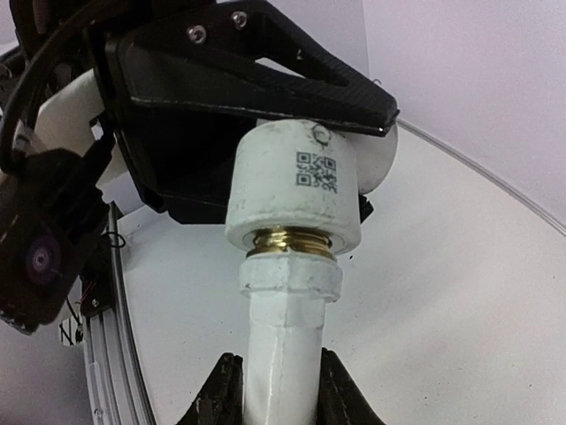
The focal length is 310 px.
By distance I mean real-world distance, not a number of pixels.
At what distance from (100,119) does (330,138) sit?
8.5 cm

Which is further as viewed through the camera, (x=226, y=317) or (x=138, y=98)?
(x=226, y=317)

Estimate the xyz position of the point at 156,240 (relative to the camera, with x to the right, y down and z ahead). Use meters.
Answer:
(-0.240, 0.054, 0.573)

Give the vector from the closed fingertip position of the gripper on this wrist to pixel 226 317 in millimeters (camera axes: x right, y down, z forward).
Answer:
(-75, 101, 331)

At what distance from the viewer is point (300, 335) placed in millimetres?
71

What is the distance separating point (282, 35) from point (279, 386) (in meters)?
0.105

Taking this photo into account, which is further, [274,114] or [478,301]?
[478,301]

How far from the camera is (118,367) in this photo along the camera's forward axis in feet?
1.232

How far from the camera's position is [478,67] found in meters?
0.450

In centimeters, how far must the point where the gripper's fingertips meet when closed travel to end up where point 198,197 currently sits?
6.8

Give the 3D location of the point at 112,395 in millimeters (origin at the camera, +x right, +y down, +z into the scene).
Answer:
(-238, 264, 344)

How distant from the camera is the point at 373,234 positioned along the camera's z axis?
1.571 feet

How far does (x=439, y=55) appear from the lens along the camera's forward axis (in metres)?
0.520

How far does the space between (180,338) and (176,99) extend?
0.412m

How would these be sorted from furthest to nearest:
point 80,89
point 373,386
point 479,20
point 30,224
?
point 479,20 > point 373,386 > point 80,89 > point 30,224

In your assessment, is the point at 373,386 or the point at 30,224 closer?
the point at 30,224

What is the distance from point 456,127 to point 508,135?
0.444 ft

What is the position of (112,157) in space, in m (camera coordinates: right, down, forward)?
(-0.069, -0.024, 0.115)

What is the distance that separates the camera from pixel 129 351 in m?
0.398

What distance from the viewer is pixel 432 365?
1.022 ft

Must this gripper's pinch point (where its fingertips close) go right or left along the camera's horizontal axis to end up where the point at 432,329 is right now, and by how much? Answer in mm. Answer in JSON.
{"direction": "right", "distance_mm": 201}

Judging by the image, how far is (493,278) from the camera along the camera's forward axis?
0.368m

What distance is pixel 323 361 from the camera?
3.30 inches

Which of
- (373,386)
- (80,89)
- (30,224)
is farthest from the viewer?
(373,386)

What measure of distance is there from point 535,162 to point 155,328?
72.9cm

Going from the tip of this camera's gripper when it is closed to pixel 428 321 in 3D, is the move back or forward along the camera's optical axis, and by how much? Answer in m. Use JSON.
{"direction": "forward", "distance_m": 0.260}

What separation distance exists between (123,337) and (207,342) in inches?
5.78
